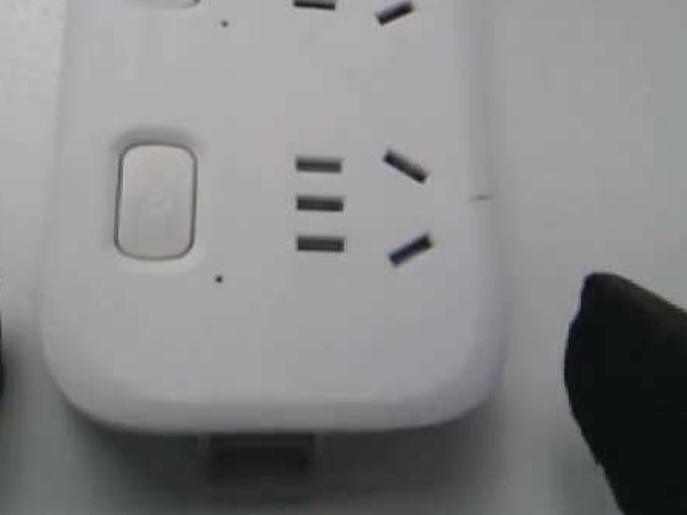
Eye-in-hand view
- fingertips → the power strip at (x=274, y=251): 0.7 inches
